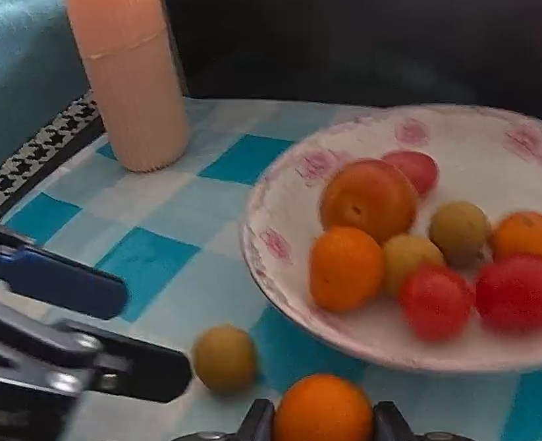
How far into the scene is the orange fruit @ (323,425), counting from the camera?
A. 120 mm
B. 206 mm
C. 601 mm
D. 352 mm
A
How much farther from the camera is the surface at (45,151) than the yellow-green fruit @ (224,357)?
A. 184 mm
B. 260 mm
A
The surface at (265,182) vs the ribbed peach cylinder @ (122,39), which is nearer the lens?
A. the ribbed peach cylinder @ (122,39)
B. the surface at (265,182)
B
